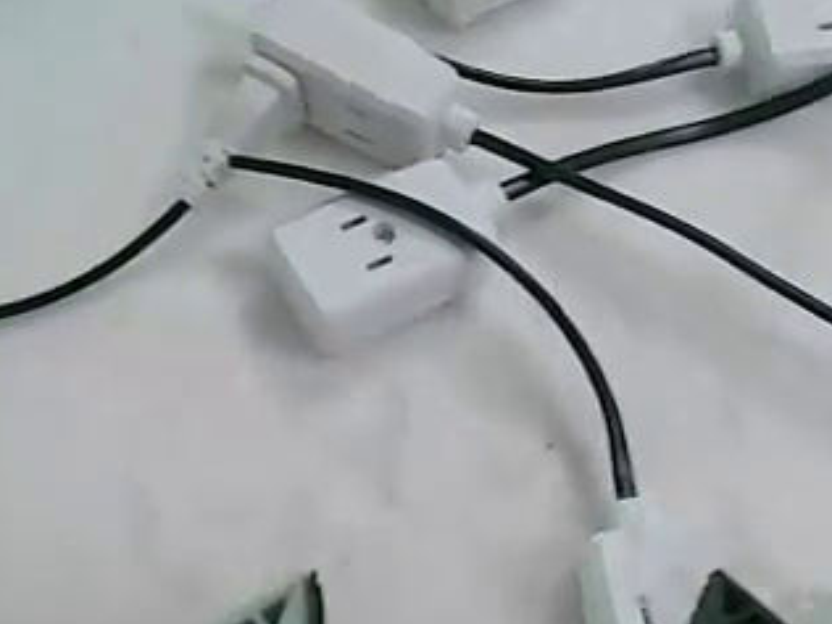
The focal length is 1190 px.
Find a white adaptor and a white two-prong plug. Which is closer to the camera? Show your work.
White adaptor: pixel (340, 67), depth: about 28.4 cm
White two-prong plug: pixel (630, 620), depth: about 25.4 cm
Compare the depths: 25.4 < 28.4
Closer to the camera: white two-prong plug
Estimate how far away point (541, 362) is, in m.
0.29
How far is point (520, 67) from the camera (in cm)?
31.9
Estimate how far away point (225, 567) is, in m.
0.27
